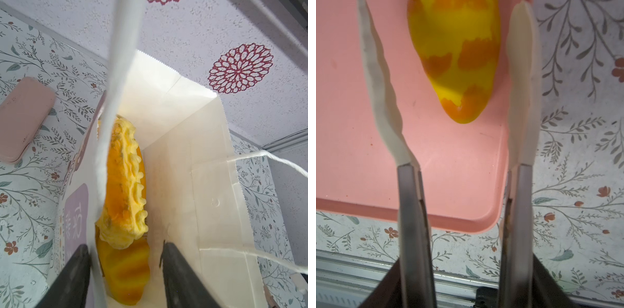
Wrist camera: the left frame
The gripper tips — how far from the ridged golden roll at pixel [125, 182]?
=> ~4.0 inches
